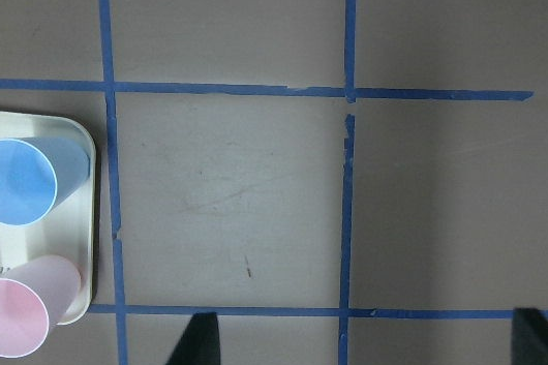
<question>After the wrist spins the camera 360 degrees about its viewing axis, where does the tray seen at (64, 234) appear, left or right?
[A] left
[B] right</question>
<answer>A</answer>
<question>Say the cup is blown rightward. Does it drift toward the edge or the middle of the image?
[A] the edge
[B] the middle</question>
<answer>B</answer>
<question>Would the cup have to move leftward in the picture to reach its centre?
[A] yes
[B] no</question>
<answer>B</answer>
